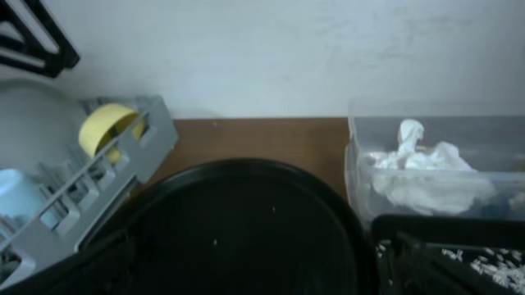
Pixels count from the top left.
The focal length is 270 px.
**Question:** What distance lies between the yellow bowl @ <113, 115> and the tips of the gripper (centimeters)? Just the number.
**Answer:** 42.8

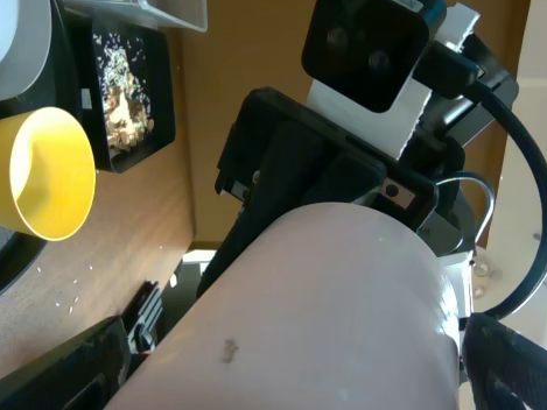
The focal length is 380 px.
**Question:** What distance lies between the yellow bowl @ <32, 164> and the tips of the gripper (centimeters)? Just the number.
**Answer:** 38.6

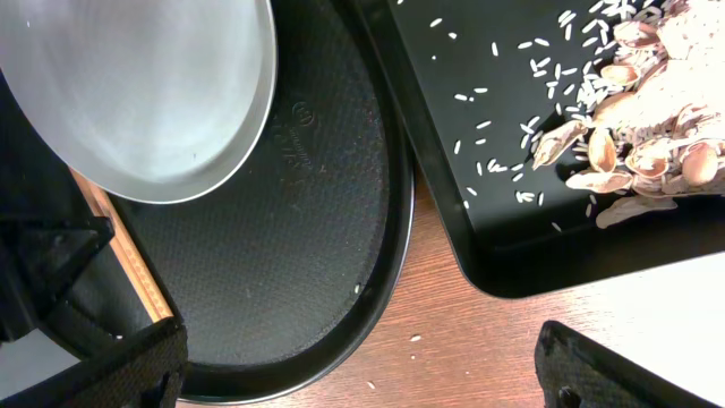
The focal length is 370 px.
**Question:** What distance lies between the black rectangular tray @ <522, 260> and the tips of the gripper (centimeters)? Just the number.
**Answer:** 14.5

